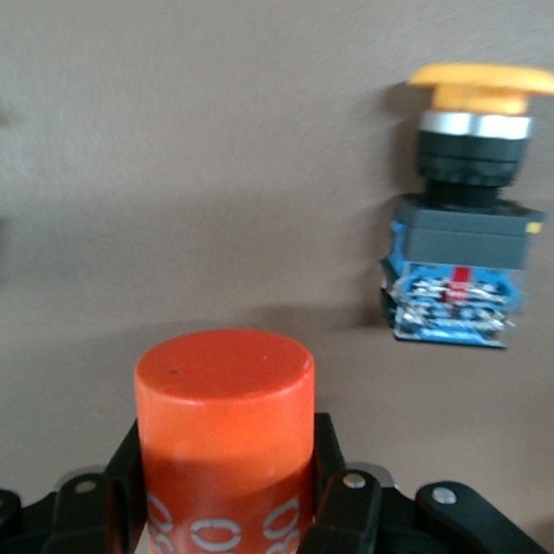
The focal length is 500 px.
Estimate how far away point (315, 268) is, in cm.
16.8
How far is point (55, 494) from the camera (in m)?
0.114
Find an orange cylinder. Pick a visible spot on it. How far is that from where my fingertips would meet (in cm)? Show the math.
Where the fingertips would meet: pixel (234, 440), depth ≈ 16.4 cm
Orange cylinder: pixel (226, 397), depth ≈ 11.6 cm
Forward = object depth - fingertip depth = 11.6 - 16.4 = -4.8 cm
Right of the fingertips ≈ 0.1 cm
Down from the fingertips ≈ -2.8 cm
Total distance = √(forward² + right² + down²) = √((-4.8)² + 0.1² + (-2.8)²) = 5.6 cm
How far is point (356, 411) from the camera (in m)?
0.178
